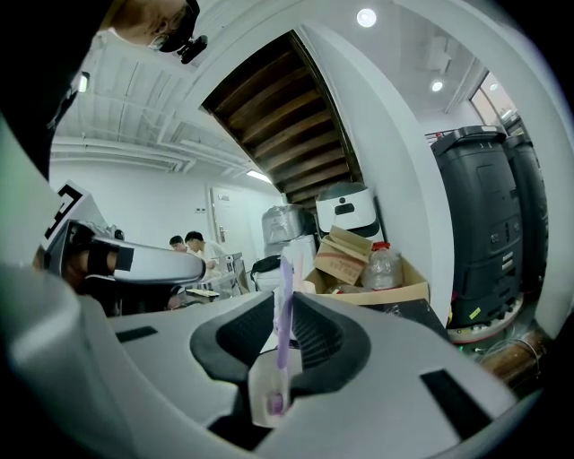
I want to know how far point [180, 225] is from the camera. Use m. Tell me briefly.
Approximately 2.01 m.

depth from camera for point [187, 194]
Use m. Answer in a sentence.
The depth is 2.21 m.

Depth of point [239, 125] from the viewer? Use m. Answer in a sentence.
It's about 1.52 m away.

Is it point [384, 220] or point [275, 202] that's closer to the camera? Answer in a sentence.
The closer one is point [384, 220].

what depth is point [271, 173] at
Use m. Answer in a sentence.
The camera is 2.19 m from point [271, 173].

Distance from point [384, 220] to point [180, 225]? Use m. Answer in a sentence.
I'd say 2.87 m.

Can you tell how far point [303, 140] is from the camera? Use m. Tell me briefly.
Approximately 1.68 m.

